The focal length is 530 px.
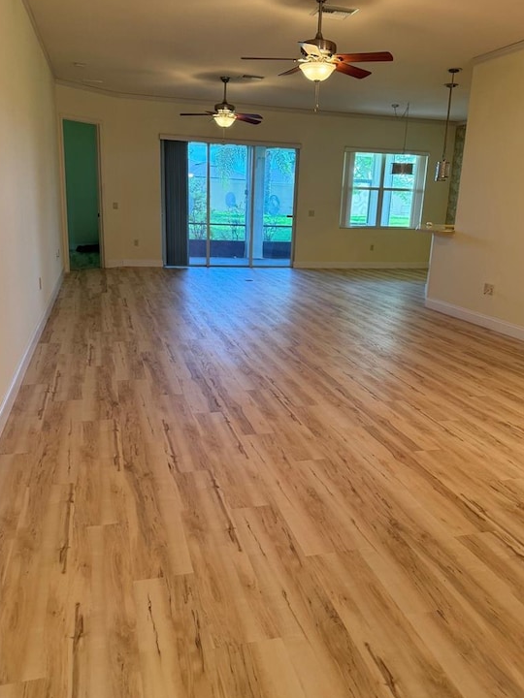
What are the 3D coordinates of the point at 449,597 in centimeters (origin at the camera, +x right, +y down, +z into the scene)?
(63, 84, 176)

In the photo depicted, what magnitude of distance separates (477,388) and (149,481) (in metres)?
2.57

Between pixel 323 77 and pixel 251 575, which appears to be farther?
pixel 323 77

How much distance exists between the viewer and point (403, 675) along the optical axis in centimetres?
146

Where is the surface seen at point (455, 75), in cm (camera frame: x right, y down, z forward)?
(240, -340, 647)

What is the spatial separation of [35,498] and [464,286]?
17.5 feet

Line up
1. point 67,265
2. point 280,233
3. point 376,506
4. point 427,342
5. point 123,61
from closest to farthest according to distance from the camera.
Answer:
point 376,506, point 427,342, point 123,61, point 67,265, point 280,233

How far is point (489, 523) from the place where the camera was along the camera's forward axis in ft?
7.14

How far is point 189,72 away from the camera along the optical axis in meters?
6.92

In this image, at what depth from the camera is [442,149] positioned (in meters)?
10.4

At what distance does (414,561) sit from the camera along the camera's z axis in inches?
76.1

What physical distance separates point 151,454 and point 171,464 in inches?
6.0

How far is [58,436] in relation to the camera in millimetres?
2844

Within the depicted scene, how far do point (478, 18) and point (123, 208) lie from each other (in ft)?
20.7

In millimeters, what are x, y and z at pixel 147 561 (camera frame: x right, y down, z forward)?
(-409, 758, 1889)

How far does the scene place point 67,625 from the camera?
1601mm

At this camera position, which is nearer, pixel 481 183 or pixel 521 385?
pixel 521 385

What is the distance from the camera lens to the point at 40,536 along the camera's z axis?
201cm

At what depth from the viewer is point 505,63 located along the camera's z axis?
17.6 ft

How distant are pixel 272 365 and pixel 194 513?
6.89 feet

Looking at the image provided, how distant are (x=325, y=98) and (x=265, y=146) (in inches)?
62.4

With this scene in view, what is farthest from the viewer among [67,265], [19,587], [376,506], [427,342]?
[67,265]

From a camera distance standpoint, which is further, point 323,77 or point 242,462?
point 323,77
